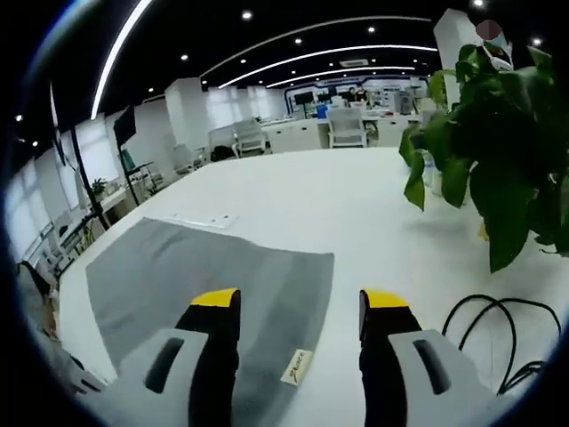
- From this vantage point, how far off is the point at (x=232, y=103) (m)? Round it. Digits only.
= 5.23
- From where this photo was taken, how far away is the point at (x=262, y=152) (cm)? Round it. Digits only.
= 284
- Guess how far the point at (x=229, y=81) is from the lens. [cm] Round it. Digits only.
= 463
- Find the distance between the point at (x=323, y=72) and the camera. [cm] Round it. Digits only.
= 495
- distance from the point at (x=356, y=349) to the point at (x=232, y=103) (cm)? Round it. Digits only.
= 655
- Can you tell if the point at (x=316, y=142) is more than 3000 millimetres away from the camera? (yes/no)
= no
